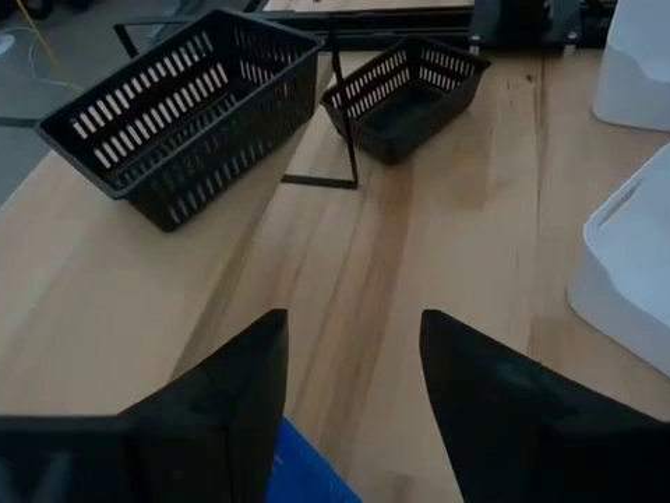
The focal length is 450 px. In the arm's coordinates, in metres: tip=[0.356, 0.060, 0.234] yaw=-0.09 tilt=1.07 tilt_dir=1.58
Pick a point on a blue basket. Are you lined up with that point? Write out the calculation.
Blue basket: at (304, 482)
Spot straight below the gripper: below the picture
Error right in the picture: about -0.063 m
Error up in the picture: about 0.023 m
Picture right, in the arm's axes = (cos(yaw), sin(yaw)) = (cos(-0.09), sin(-0.09)) = (0.996, -0.090)
Picture up, in the arm's axes = (-sin(yaw), cos(yaw)) = (0.090, 0.996)
Move = error right * picture right + error up * picture up = -0.063 * (0.996, -0.090) + 0.023 * (0.090, 0.996) = (-0.061, 0.029) m
Target = tip + move = (0.356, 0.060) + (-0.061, 0.029) = (0.295, 0.089) m
Length of the move = sqrt((-0.061)^2 + 0.029^2) = 0.068 m
Lined up (within 0.02 m)? 0.068 >= 0.02, so no
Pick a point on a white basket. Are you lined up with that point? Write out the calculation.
White basket: at (667, 287)
Spot straight below the gripper: below the picture
Error right in the picture: about 0.219 m
Error up in the picture: about 0.150 m
Picture right, in the arm's axes = (cos(yaw), sin(yaw)) = (cos(-0.09), sin(-0.09)) = (0.996, -0.090)
Picture up, in the arm's axes = (-sin(yaw), cos(yaw)) = (0.090, 0.996)
Move = error right * picture right + error up * picture up = 0.219 * (0.996, -0.090) + 0.150 * (0.090, 0.996) = (0.232, 0.130) m
Target = tip + move = (0.356, 0.060) + (0.232, 0.130) = (0.588, 0.190) m
Length of the move = sqrt(0.232^2 + 0.130^2) = 0.266 m
Lined up (within 0.02 m)? 0.266 >= 0.02, so no
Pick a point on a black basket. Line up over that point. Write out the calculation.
Black basket: at (173, 126)
Spot straight below the gripper: below the picture
Error right in the picture: about -0.142 m
Error up in the picture: about 0.248 m
Picture right, in the arm's axes = (cos(yaw), sin(yaw)) = (cos(-0.09), sin(-0.09)) = (0.996, -0.090)
Picture up, in the arm's axes = (-sin(yaw), cos(yaw)) = (0.090, 0.996)
Move = error right * picture right + error up * picture up = -0.142 * (0.996, -0.090) + 0.248 * (0.090, 0.996) = (-0.119, 0.260) m
Target = tip + move = (0.356, 0.060) + (-0.119, 0.260) = (0.237, 0.320) m
Length of the move = sqrt((-0.119)^2 + 0.260^2) = 0.286 m
Lined up to begin with (within 0.02 m)? 0.286 >= 0.02, so no
